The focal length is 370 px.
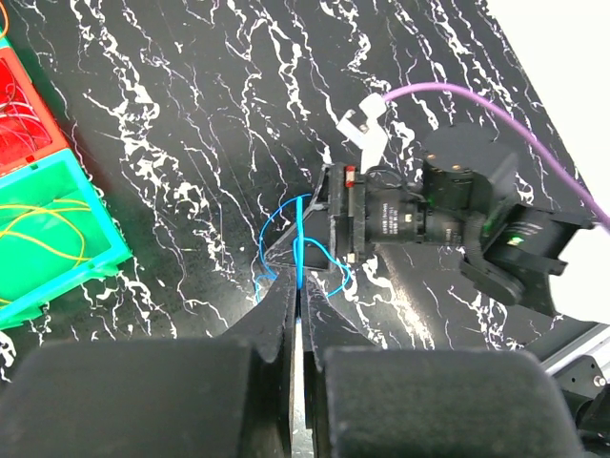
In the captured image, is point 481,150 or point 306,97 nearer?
point 481,150

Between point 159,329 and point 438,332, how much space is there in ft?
1.166

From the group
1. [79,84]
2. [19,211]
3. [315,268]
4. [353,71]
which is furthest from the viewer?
[353,71]

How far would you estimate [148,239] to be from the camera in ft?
1.448

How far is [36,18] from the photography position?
0.459 meters

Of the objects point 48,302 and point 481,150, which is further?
point 48,302

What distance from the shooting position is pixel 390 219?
35.6 cm

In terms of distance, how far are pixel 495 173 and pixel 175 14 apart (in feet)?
1.518

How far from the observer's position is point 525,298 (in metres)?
0.307

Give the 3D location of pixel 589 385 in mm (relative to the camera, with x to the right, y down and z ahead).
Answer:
(405, 218, 526)

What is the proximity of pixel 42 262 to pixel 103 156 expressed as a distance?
140 mm

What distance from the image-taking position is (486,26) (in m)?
0.608

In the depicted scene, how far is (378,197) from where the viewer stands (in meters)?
0.363

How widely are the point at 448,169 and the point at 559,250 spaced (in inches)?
4.15

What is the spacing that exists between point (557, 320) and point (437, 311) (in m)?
0.197

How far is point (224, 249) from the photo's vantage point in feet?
1.502

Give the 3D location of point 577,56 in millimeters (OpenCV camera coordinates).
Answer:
(419, -272, 569)

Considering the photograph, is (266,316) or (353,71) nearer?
(266,316)

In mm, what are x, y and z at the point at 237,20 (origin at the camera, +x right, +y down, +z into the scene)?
(-96, -296, 515)

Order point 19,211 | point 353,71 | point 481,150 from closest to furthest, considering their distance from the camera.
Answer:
point 481,150 < point 19,211 < point 353,71

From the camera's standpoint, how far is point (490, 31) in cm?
60.8

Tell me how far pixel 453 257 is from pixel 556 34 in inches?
15.76

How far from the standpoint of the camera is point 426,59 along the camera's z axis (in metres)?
0.571
